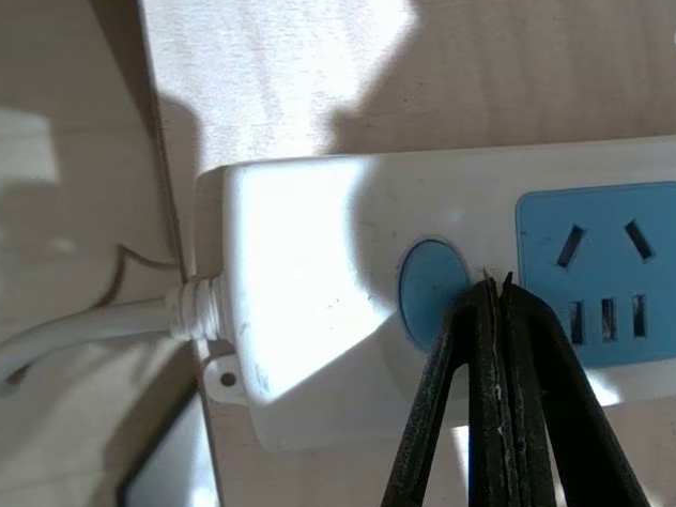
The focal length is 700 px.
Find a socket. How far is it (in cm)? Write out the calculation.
Pixel: (599, 234)
Endpoints: (600, 187), (609, 365)
Span in the image = sqrt((609 - 600)^2 + (365 - 187)^2) = 178 px
Real span ≈ 3.4 cm
Distance = focal length * real span / span in the image = 700 * 3.4 / 178 = 13.4 cm
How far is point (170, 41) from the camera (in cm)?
12.6
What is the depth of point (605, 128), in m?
0.157
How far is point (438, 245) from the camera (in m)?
0.127
